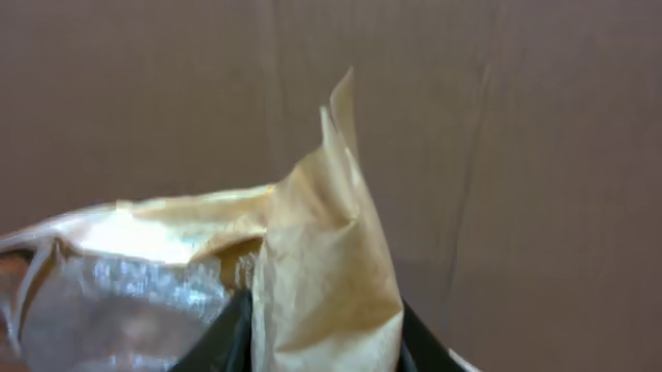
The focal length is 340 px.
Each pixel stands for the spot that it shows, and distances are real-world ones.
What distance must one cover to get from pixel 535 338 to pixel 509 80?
22.2 centimetres

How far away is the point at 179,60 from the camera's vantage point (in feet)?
0.807

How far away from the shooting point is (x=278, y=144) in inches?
10.12

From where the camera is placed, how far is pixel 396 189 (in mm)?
253

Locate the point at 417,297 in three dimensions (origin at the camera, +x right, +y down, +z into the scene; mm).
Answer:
(78, 99, 293)

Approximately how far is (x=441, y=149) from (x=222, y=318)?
0.645 ft

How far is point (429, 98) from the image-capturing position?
0.221m

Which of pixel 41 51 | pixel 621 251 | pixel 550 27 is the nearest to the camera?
pixel 550 27

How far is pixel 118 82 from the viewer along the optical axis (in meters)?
0.265

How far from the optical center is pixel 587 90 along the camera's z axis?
20.0 centimetres

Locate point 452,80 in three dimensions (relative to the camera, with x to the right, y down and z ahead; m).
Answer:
(0.079, -0.066, 0.213)

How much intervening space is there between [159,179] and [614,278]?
0.373 meters

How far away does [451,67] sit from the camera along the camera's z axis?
0.689ft

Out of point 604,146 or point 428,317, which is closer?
point 604,146

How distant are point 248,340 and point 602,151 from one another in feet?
0.799

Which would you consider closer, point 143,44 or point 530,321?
point 143,44

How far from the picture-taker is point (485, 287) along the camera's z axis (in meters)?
0.274
